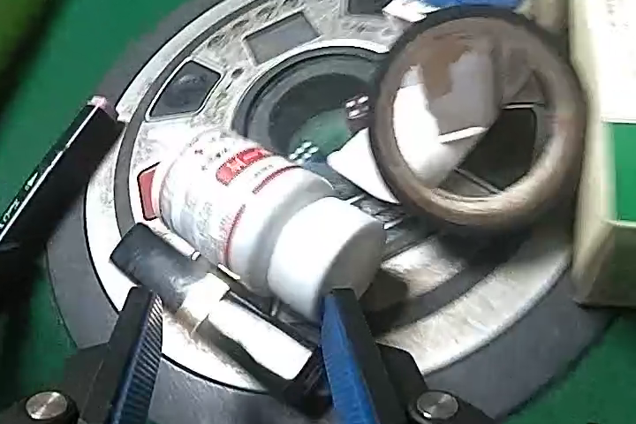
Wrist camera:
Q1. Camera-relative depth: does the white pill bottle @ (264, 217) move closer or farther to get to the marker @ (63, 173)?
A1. Farther.

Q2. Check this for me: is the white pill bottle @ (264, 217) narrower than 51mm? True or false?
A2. True.

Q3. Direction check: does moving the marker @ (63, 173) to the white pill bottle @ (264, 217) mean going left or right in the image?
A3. Right.

